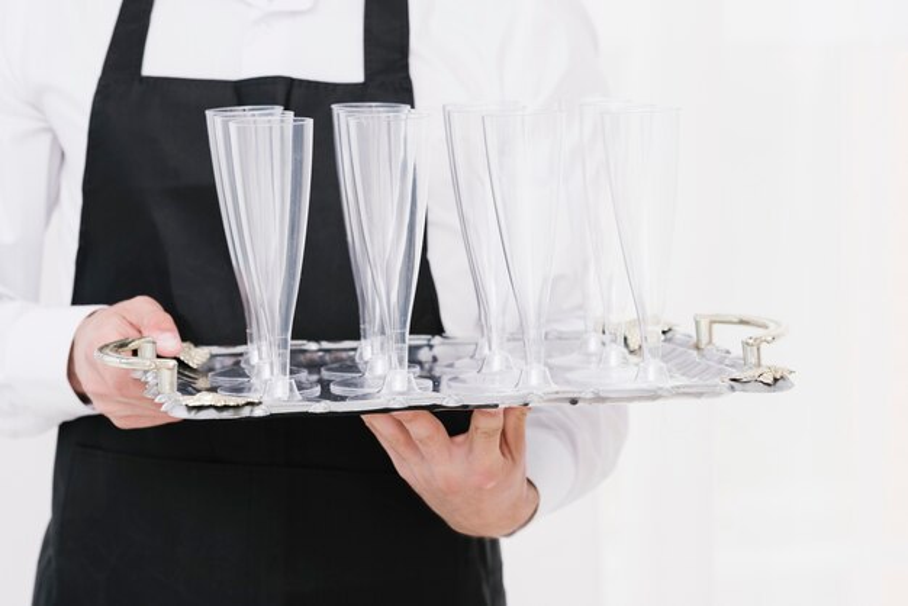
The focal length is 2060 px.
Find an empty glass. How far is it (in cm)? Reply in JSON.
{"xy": [390, 231], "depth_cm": 149.4}
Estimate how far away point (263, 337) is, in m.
1.516
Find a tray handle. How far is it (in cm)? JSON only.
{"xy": [746, 342], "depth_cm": 149.4}
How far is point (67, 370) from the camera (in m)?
1.646
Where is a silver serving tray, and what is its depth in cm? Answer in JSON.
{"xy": [682, 361], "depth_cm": 157.8}
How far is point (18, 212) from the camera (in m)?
1.768
